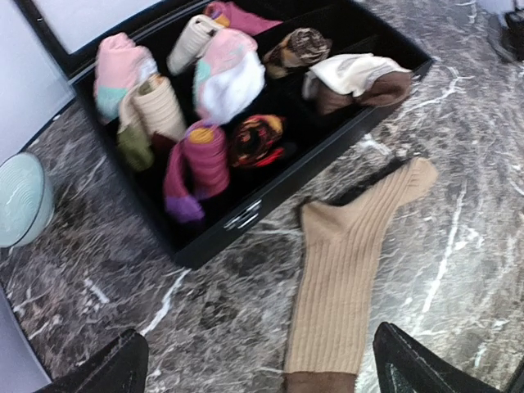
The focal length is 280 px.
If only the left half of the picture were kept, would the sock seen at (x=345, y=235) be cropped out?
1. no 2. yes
2. yes
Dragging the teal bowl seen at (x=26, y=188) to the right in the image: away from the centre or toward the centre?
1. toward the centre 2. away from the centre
1. toward the centre
